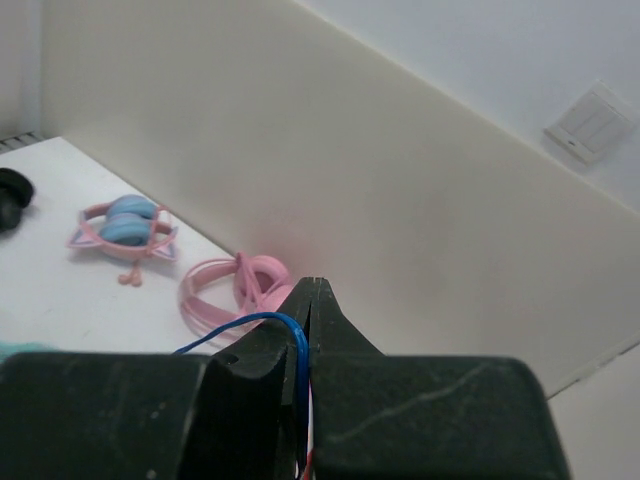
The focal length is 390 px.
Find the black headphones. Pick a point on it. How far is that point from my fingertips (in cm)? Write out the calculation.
Where the fingertips would meet: pixel (313, 287), depth ≈ 14.9 cm
Black headphones: pixel (16, 189), depth ≈ 62.7 cm
Forward = object depth − fingertip depth = 62.7 − 14.9 = 47.8 cm
Right of the fingertips ≈ -49.9 cm
Down from the fingertips ≈ -9.6 cm
Straight-line distance = √(forward² + right² + down²) = √(47.8² + (-49.9)² + (-9.6)²) = 69.8 cm
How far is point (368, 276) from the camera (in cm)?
76.7
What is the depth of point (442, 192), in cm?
63.3
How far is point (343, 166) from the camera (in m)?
0.664
